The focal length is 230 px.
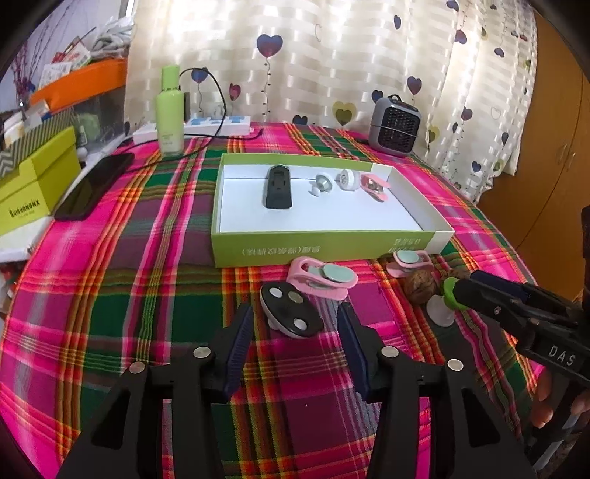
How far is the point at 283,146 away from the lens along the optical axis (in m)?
0.38

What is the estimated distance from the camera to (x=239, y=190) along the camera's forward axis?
0.822 feet

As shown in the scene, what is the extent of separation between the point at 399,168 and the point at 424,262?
302 mm

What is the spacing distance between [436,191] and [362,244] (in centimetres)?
30.6

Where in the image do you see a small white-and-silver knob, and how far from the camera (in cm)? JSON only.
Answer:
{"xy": [321, 186], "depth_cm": 26.4}

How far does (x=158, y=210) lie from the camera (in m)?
0.21

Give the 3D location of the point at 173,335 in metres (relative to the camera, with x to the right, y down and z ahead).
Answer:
(-0.081, 0.056, 0.128)

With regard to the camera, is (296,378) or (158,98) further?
(158,98)

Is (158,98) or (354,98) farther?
(354,98)

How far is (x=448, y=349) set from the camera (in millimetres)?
143

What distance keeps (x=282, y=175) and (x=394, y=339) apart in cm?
20.1

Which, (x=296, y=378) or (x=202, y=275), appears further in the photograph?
(x=202, y=275)

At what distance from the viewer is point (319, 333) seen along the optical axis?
14.7cm

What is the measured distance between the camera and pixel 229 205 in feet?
0.75

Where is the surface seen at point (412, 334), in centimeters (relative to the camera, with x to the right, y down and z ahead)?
(9.2, 6.6, 15.3)

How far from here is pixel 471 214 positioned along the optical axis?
33.5 centimetres

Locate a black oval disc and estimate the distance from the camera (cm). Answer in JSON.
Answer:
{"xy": [291, 311], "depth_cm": 13.4}

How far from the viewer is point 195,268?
0.17 m

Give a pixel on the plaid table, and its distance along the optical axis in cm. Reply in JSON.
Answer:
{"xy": [148, 295], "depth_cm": 14.3}

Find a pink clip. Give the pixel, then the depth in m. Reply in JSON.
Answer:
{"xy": [321, 282], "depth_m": 0.157}

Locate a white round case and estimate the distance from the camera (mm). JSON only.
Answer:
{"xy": [349, 179], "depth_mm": 270}

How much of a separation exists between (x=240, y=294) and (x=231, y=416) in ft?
0.28

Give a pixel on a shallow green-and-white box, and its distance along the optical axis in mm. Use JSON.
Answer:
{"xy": [325, 247], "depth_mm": 175}
